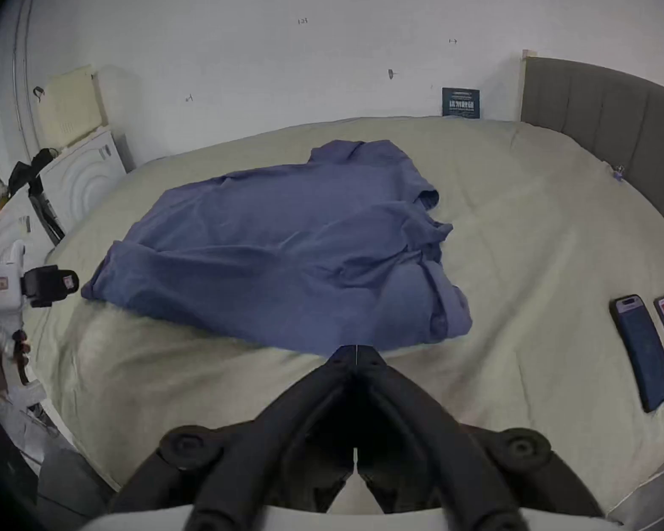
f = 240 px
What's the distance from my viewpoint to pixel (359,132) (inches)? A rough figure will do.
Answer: about 27 inches
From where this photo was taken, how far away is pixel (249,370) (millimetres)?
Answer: about 206 millimetres
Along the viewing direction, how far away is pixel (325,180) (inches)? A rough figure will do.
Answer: about 16 inches
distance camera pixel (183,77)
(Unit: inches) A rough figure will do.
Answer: about 32 inches
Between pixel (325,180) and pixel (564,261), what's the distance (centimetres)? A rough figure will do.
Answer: about 39 centimetres
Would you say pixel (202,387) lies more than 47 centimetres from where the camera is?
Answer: nope
